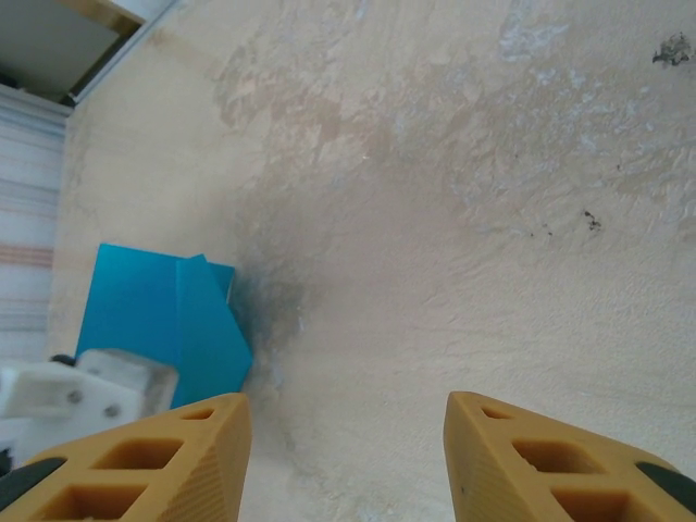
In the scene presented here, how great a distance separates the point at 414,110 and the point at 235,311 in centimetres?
20.3

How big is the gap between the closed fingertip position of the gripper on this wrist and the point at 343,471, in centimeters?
18.3

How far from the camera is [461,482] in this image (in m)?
0.08

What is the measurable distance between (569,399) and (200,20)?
1.535 feet

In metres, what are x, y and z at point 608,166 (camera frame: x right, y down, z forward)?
(0.111, -0.039, 0.180)

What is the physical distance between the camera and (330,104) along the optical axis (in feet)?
0.97

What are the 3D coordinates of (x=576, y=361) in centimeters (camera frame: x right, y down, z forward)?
(9.8, 4.3, 17.9)

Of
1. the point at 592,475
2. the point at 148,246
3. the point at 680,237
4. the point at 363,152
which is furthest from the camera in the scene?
the point at 148,246

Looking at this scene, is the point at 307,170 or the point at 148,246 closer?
the point at 307,170

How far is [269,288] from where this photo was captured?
0.32 metres

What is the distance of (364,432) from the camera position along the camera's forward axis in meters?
0.24

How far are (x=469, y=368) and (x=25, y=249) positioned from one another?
72.7 cm

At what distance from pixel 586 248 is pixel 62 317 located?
677mm

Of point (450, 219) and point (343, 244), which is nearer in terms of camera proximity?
point (450, 219)

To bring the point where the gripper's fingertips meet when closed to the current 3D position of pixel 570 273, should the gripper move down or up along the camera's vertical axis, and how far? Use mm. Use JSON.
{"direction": "up", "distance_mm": 27}

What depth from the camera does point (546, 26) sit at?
20.4 cm

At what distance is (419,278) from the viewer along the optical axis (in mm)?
234

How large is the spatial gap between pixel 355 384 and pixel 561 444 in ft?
0.63

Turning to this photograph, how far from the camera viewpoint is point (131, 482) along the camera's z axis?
0.193ft

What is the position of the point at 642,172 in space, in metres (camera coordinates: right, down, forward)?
(0.120, -0.035, 0.172)

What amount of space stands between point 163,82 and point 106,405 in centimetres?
40.2

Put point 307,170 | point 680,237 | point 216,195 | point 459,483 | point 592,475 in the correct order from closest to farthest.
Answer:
point 592,475 → point 459,483 → point 680,237 → point 307,170 → point 216,195

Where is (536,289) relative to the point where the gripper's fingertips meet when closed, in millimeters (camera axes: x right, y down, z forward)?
(86, -20, 99)

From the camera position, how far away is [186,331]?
10.51 inches

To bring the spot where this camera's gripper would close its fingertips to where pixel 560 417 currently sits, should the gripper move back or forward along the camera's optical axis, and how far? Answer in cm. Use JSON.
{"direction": "forward", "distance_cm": 8.7}

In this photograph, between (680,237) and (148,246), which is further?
(148,246)

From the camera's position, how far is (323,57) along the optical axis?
12.05 inches
